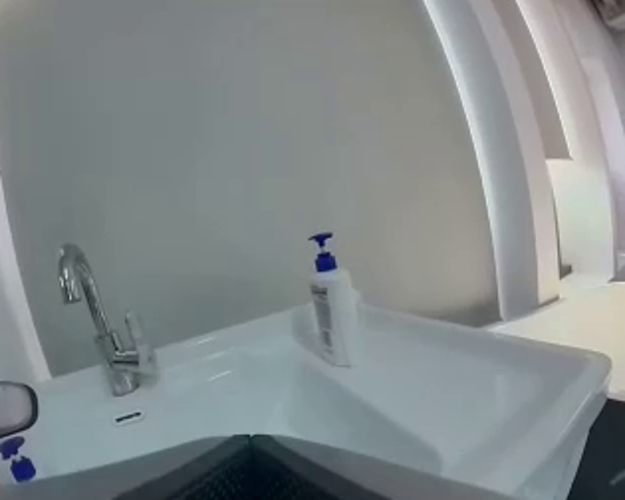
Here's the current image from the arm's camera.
(1) Distance of pixel (4, 86) from the lens? Use a full sentence.
Solution: Pixel (4, 86) appears at a camera distance of 45.5cm.
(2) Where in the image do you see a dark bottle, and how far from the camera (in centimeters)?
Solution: This image doesn't seem to have a dark bottle in it.
(3) Which of these two is further from the camera: pixel (195, 401), the bottle seen at (16, 461)? Use a full sentence.
Solution: Checking pixel (195, 401) against the bottle seen at (16, 461), the farther from the camera turns out to be pixel (195, 401).
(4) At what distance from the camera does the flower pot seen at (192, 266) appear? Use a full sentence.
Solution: The camera can't see the flower pot from here.
